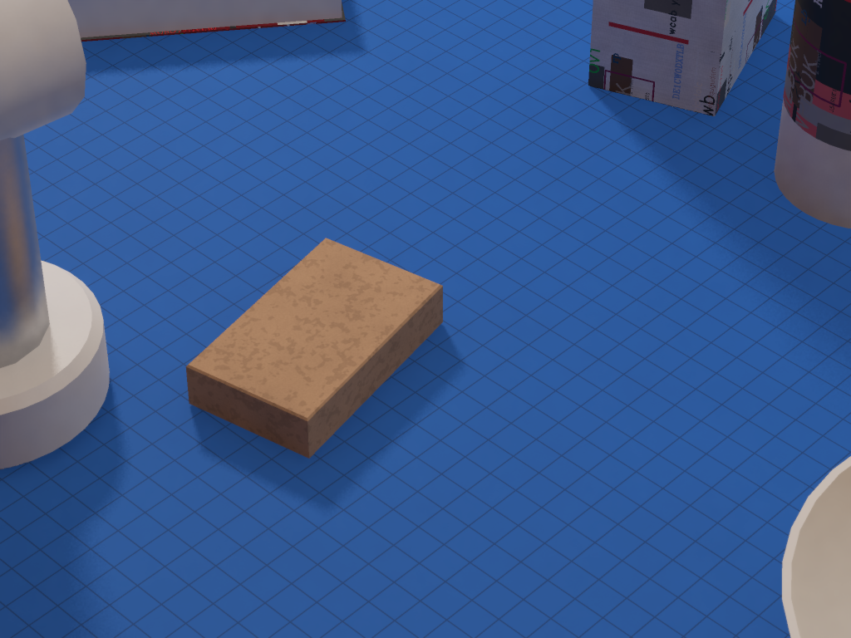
Quick one: depth of the box at (315, 346) in m? Just the number.
Answer: 0.891
I'd like the distance from the camera to the spot at pixel (143, 32). (in m) Just the number.
Answer: 1.094
How far off is the spot at pixel (789, 31) from whoever took this picture in m? Just the number.
Answer: 1.098
Does the gap between the lens and the spot at pixel (271, 292) exceed 0.45 meters? Write 1 for yes and 0 for no.
Answer: 1
Estimate depth: the spot at pixel (661, 86). (in m) Just the number.
Answer: 1.045
Tell me if the spot at pixel (767, 183) is beyond 0.5 meters from the camera. Write 1 for yes and 0 for no.
Answer: 1
Less than 0.7 meters between the lens and the spot at pixel (97, 5)? Write 1 for yes and 0 for no.
Answer: 0
